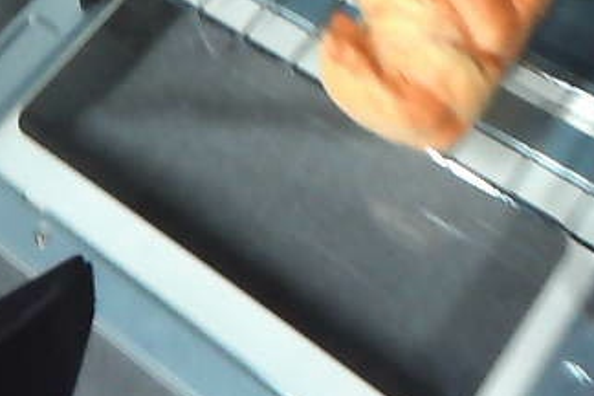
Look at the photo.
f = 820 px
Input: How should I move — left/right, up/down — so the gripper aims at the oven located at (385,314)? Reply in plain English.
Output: Shift it 1.3 cm to the right and 14.0 cm down.
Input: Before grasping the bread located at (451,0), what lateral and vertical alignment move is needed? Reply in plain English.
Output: You'd go 3.0 cm to the right and 0.2 cm up.
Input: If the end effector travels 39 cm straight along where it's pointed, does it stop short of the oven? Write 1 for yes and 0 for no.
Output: 0
